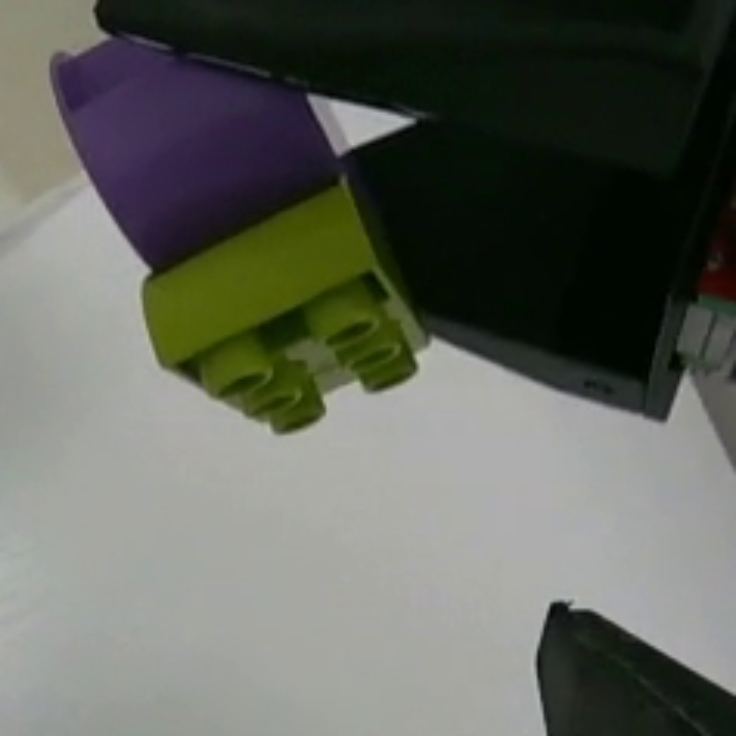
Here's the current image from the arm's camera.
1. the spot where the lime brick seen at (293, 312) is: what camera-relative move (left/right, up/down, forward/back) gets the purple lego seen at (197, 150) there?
0.5 inches to the right, then 0.9 inches down, then 0.1 inches back
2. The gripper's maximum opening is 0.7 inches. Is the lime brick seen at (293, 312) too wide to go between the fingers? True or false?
True
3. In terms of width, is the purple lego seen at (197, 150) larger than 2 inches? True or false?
False
